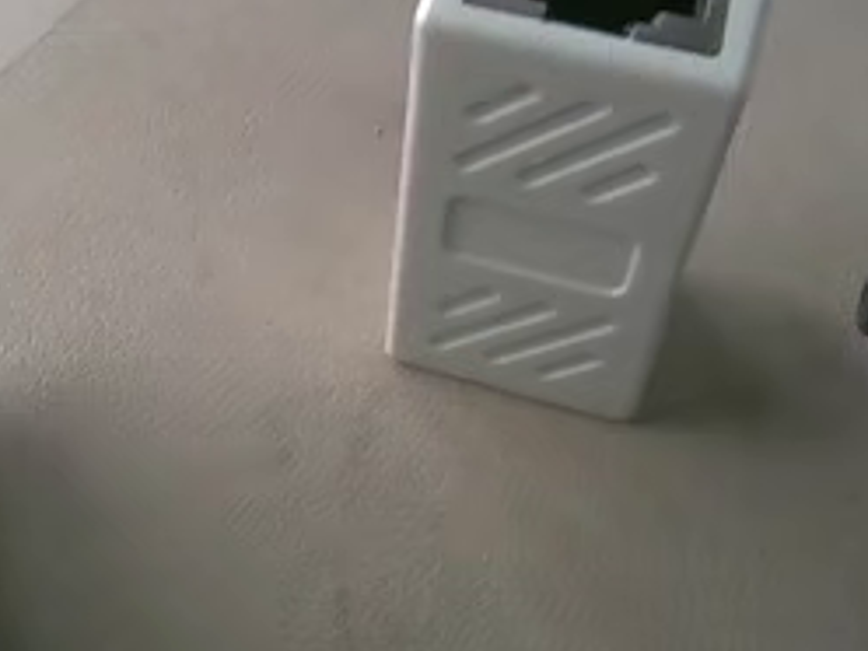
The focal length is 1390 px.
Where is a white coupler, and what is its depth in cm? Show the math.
Location: (582, 148)
Endpoints: (406, 100), (720, 173)
Size in pixels = √((720 − 406)² + (173 − 100)²) = 322 px
Real size ≈ 2.0 cm
Distance = focal length × real size / size in pixels = 1390 × 2.0 / 322 = 8.6 cm
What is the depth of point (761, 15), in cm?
8.4
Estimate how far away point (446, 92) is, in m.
0.088
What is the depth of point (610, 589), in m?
0.098
